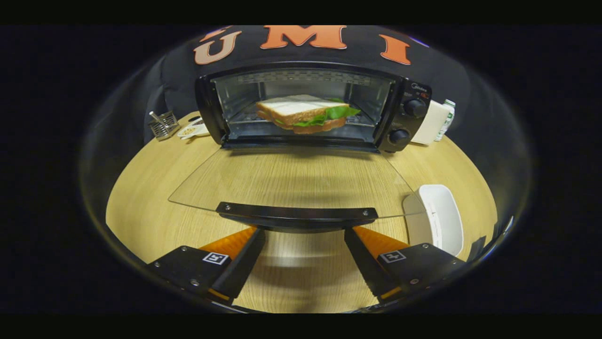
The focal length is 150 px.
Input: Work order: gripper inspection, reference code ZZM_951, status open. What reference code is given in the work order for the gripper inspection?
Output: The reference code for the gripper inspection is ZZM_951.
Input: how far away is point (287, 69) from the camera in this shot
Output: Roughly 17 centimetres.
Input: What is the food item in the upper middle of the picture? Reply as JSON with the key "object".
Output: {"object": "sandwich"}
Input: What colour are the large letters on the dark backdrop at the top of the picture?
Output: The letters are orange with pale edges.
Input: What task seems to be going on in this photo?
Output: Using a toaster oven with a sandwich
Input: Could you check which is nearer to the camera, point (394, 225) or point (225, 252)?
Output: Going with point (225, 252).
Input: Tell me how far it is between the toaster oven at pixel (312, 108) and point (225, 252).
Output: Close to 21 centimetres.
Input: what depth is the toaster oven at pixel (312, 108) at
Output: Somewhere near 19 centimetres.
